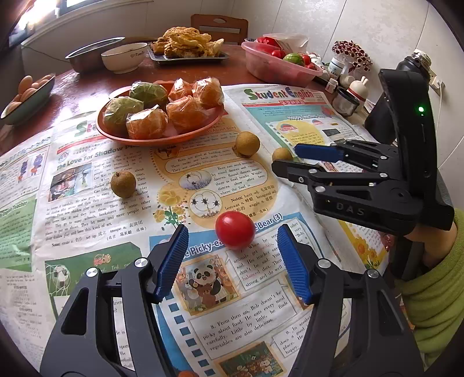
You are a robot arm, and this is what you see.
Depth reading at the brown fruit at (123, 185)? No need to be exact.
Roughly 13 centimetres.
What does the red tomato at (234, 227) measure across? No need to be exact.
Roughly 3 centimetres.
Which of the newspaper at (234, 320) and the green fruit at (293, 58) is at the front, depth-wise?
The newspaper.
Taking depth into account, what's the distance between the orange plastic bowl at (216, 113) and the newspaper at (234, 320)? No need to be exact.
Roughly 20 centimetres.
